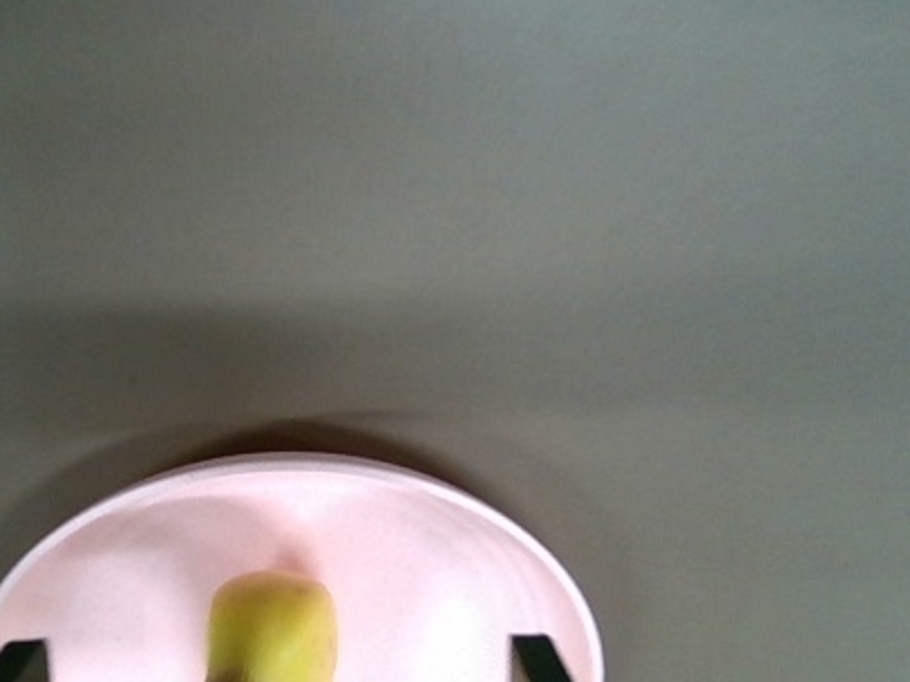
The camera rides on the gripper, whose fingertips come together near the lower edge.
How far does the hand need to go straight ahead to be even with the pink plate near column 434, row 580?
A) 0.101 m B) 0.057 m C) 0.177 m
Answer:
A
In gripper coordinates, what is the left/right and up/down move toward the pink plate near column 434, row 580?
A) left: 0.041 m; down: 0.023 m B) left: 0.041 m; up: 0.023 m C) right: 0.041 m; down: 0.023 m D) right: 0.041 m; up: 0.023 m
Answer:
C
